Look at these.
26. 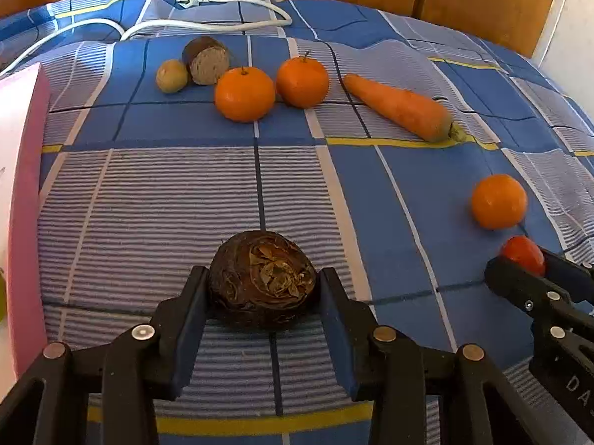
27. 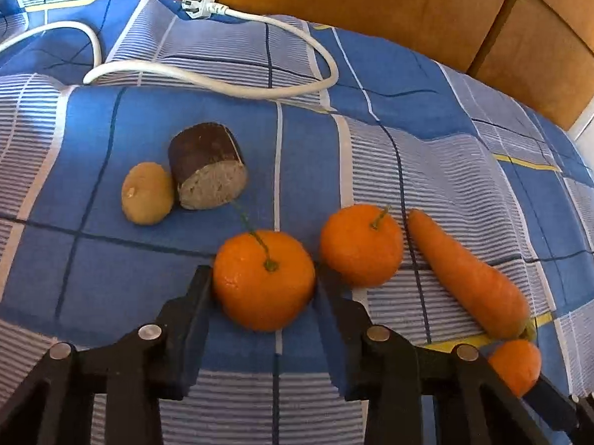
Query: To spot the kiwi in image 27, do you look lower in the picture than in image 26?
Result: Yes.
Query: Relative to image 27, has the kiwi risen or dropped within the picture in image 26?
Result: Risen.
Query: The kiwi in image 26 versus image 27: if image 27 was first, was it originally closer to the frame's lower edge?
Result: Yes.
